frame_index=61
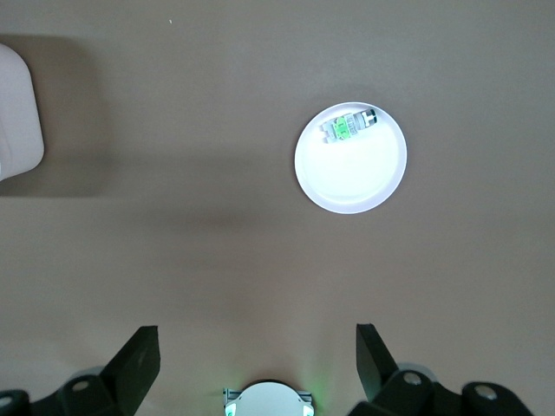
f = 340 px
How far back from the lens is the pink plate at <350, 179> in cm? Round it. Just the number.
57
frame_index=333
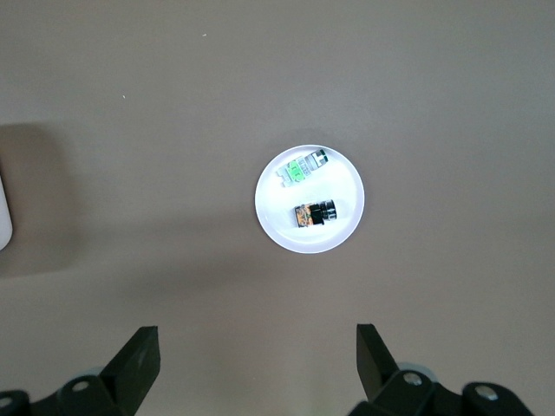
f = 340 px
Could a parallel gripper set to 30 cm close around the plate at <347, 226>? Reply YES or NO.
YES.
